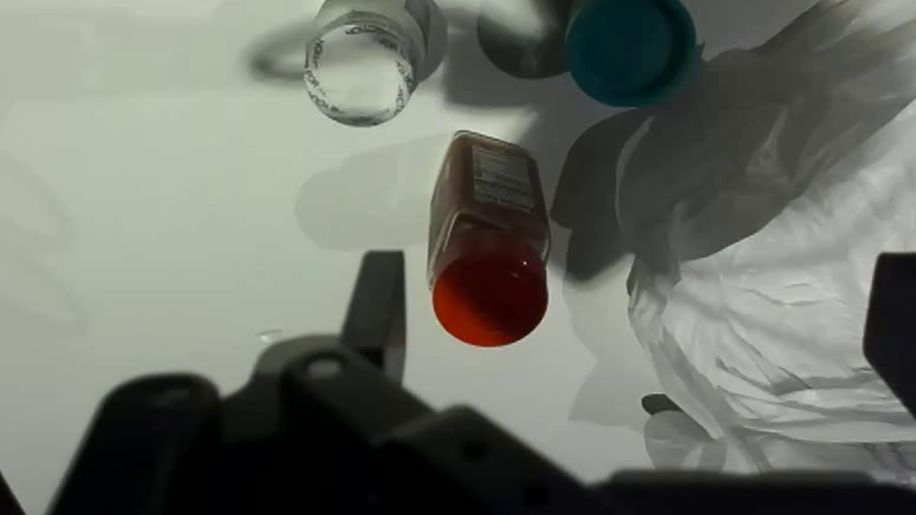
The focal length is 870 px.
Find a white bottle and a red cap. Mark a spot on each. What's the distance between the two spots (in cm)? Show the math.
White bottle: at (364, 49), depth ≈ 30.4 cm
Red cap: at (491, 267), depth ≈ 30.1 cm
Difference across the image ≈ 8.8 cm
Depth difference = 30.4 − 30.1 = 0.3 cm
Total distance = √(difference across the image² + depth difference²) = √(8.8² + 0.3²) = 8.8 cm
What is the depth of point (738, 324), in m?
0.433
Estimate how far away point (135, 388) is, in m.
0.108
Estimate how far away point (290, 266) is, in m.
0.447
